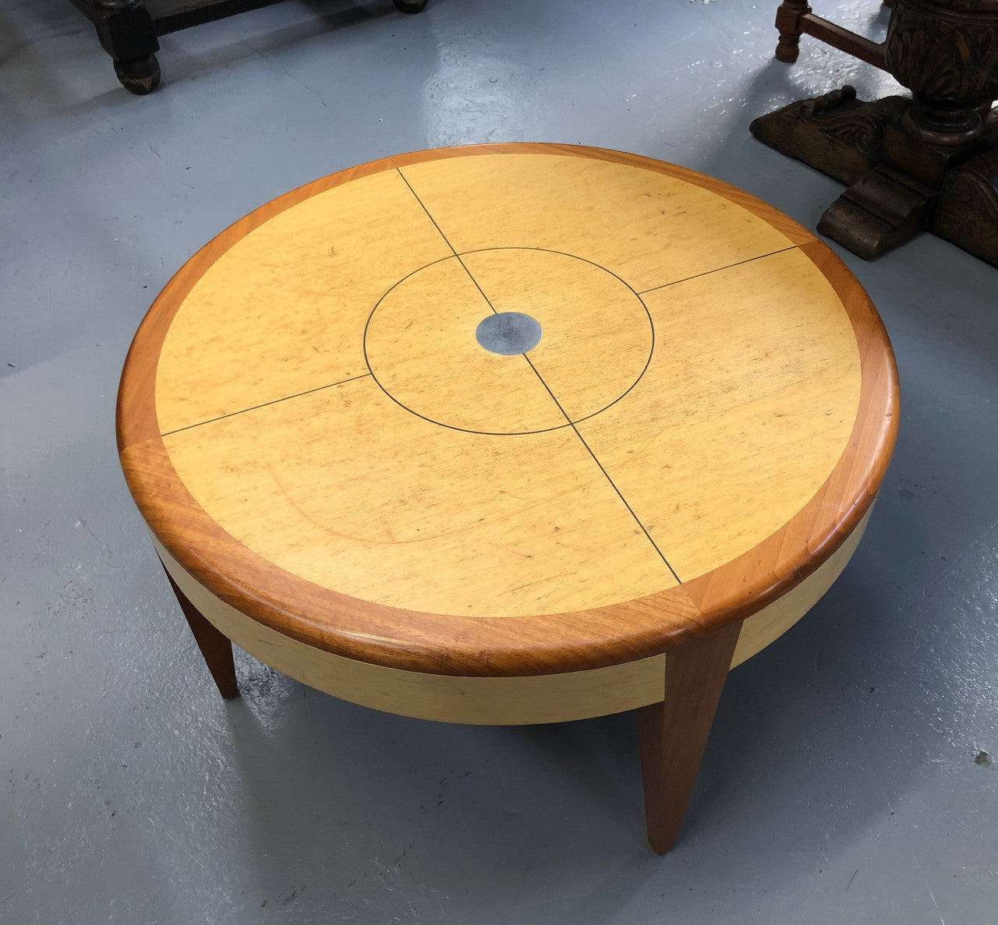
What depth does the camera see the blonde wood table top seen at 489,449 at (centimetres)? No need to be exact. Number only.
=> 175
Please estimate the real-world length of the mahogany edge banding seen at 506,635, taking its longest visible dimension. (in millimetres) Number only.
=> 804
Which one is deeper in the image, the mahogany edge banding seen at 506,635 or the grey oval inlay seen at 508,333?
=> grey oval inlay
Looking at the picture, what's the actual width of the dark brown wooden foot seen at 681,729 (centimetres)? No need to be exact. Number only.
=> 8
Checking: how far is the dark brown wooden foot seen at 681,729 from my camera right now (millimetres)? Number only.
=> 1712
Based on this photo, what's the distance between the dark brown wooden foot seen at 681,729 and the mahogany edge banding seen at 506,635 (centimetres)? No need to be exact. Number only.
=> 29
